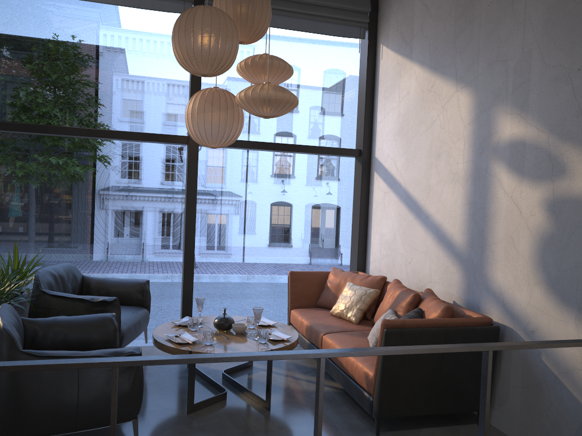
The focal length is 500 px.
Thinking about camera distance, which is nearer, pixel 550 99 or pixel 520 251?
pixel 550 99

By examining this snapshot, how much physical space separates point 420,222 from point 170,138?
2.47 meters

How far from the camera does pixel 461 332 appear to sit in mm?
3165

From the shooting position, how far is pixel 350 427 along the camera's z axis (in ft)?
10.7

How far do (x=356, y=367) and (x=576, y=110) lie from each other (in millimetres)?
2068

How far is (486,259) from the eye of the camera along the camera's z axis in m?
3.49

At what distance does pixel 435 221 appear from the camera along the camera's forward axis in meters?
4.14

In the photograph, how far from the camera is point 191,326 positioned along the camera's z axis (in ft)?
12.5

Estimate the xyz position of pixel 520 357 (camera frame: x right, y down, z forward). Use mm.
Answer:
(1433, 875, 3148)

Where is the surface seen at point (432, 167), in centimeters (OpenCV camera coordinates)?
(118, -42, 421)

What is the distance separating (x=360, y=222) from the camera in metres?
5.38

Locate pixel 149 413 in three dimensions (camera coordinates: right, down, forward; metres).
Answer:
(-0.93, 1.29, 3.33)

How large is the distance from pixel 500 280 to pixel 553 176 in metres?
0.78

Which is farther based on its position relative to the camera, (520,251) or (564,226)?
(520,251)

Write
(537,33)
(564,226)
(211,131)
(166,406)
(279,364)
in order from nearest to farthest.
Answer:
(564,226) → (537,33) → (166,406) → (211,131) → (279,364)

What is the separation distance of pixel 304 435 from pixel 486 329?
1.33m

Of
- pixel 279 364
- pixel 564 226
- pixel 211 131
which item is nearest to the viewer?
pixel 564 226

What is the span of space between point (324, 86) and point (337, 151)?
0.73 meters

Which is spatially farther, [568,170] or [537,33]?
[537,33]

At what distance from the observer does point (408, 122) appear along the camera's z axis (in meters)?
4.61

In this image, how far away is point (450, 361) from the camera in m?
3.18

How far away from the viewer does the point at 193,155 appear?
192 inches

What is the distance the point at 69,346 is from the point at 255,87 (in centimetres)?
217
